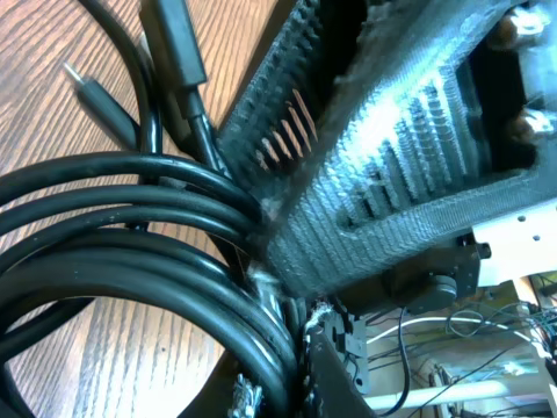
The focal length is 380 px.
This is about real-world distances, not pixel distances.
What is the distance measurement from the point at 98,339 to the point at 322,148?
0.746 feet

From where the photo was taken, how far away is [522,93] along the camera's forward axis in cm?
7.8

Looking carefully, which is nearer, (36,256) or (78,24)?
(36,256)

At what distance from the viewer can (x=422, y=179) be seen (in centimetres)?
7.9

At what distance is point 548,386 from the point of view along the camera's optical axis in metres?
0.96

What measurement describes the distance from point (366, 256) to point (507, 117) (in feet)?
0.14

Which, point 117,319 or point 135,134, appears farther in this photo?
point 117,319

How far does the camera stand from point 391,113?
2.70 inches

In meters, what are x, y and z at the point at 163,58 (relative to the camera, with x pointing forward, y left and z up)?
(0.087, 0.026, 0.034)

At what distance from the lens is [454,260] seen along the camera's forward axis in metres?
0.29

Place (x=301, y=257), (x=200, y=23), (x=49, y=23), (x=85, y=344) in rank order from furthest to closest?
(x=200, y=23)
(x=49, y=23)
(x=85, y=344)
(x=301, y=257)

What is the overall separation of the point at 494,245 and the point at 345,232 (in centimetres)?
26.3

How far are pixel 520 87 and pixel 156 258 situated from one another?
0.08m

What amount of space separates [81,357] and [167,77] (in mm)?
204

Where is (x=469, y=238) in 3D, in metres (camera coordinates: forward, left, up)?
(0.294, -0.151, -0.023)

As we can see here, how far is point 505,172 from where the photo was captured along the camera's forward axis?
8.5cm

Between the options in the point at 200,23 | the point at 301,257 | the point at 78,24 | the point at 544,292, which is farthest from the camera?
the point at 544,292

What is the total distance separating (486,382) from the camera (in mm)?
1185

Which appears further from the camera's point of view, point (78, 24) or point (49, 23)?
point (78, 24)

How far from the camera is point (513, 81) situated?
7.8 centimetres

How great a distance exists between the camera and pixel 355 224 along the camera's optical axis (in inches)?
2.92

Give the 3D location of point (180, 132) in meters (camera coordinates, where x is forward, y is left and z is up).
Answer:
(0.091, 0.023, 0.018)

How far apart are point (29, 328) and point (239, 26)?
518mm
